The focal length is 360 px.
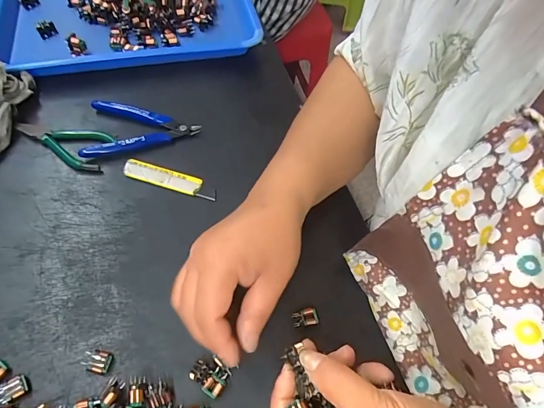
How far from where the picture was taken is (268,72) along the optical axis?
448 millimetres

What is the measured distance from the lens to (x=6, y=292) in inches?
10.88

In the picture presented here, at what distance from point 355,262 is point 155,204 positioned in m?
0.191

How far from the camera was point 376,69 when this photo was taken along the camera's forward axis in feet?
1.016

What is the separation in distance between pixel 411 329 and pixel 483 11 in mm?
211

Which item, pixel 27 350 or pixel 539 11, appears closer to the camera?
pixel 539 11

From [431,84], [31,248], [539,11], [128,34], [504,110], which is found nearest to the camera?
[539,11]

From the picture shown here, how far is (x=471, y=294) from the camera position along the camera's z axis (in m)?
0.204

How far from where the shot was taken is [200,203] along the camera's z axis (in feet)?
1.125

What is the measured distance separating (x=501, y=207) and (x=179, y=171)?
0.269 m

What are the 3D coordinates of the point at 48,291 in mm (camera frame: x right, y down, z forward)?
(-189, 74, 281)

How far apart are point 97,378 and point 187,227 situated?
0.473 ft

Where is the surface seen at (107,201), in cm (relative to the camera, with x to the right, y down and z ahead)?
(-16.1, -0.2, 33.3)

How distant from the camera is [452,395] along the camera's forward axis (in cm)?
25.5

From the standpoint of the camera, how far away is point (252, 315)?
24.4 cm

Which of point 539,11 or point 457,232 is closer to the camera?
point 539,11

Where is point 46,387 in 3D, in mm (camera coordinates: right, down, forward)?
(-168, 137, 244)

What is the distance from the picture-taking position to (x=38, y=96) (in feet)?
1.280

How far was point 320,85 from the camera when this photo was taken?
0.368 m

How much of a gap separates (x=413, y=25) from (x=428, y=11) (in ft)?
0.035

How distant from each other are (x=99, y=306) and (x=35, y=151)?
0.190 m

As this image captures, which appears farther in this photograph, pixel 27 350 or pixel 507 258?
pixel 27 350

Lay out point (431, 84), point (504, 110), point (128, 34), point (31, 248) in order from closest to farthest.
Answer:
point (504, 110)
point (431, 84)
point (31, 248)
point (128, 34)
